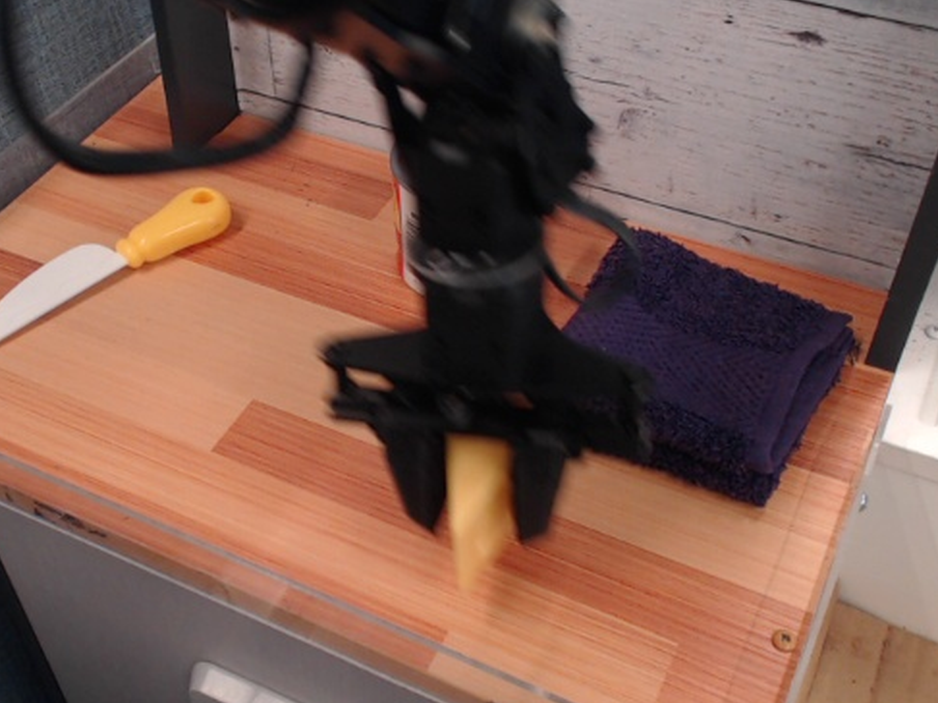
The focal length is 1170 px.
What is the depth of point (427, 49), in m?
0.25
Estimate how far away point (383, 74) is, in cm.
30.5
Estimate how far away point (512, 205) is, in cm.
31.6
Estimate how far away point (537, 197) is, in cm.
31.2
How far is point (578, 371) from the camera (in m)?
0.35
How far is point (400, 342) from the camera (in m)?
0.37
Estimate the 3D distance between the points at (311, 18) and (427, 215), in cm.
10.7
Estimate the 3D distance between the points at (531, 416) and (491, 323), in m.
0.04
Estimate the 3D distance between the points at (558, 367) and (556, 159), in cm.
7.0
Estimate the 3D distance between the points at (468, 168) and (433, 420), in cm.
9.6
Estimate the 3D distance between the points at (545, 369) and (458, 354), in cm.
2.9
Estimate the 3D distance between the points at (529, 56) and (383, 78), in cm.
4.2
